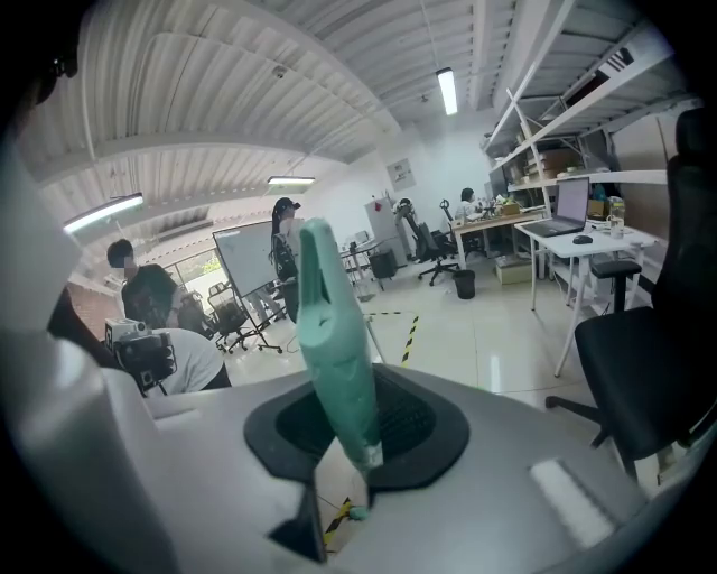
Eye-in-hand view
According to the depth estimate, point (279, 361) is 6.2 ft from the camera.
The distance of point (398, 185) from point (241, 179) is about 10.8 ft.
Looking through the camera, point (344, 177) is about 12.1 ft away.
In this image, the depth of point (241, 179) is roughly 9.1 ft.
